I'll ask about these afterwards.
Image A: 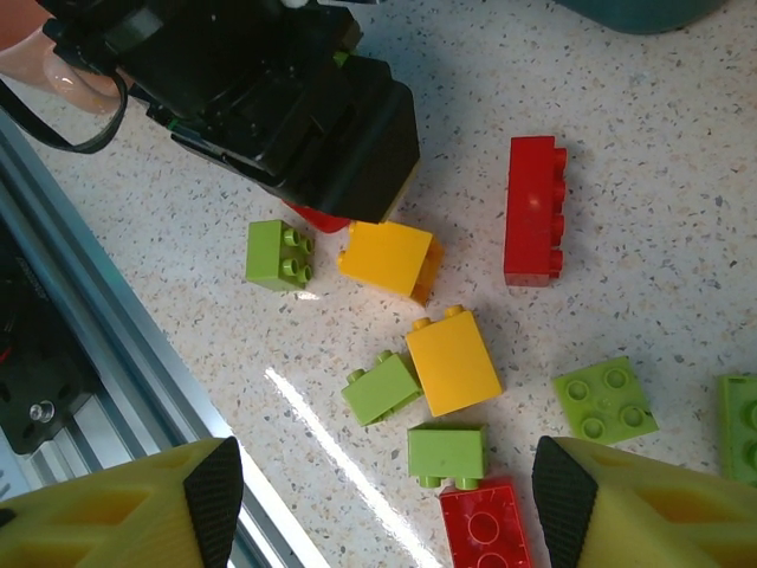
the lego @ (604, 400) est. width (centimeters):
3.2
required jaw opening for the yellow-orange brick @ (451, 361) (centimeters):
3.2
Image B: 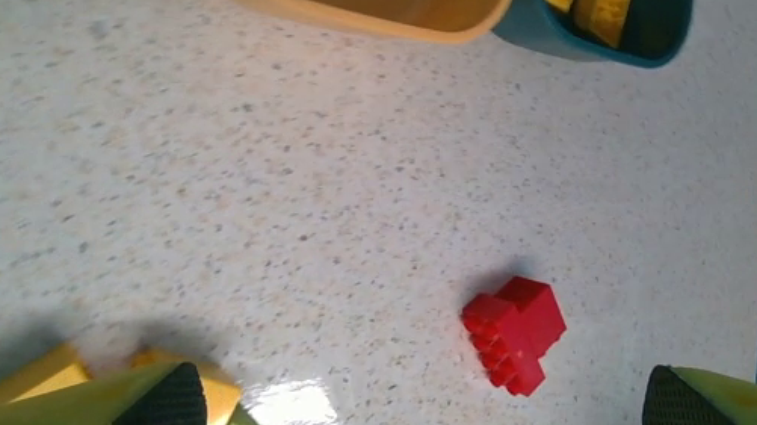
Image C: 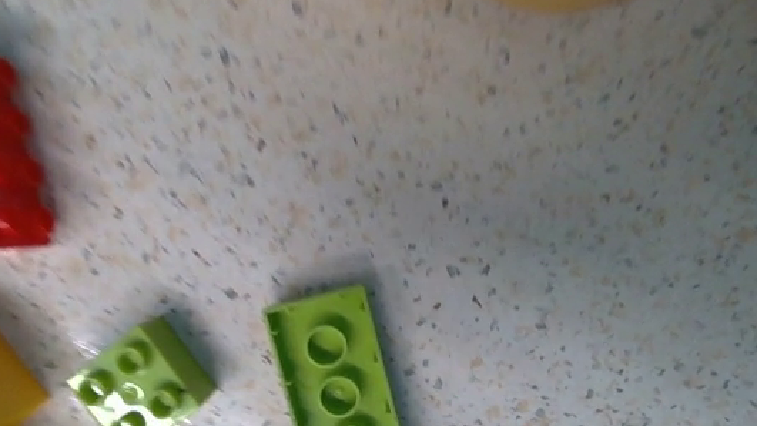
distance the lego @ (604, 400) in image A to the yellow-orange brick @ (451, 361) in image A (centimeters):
6.5
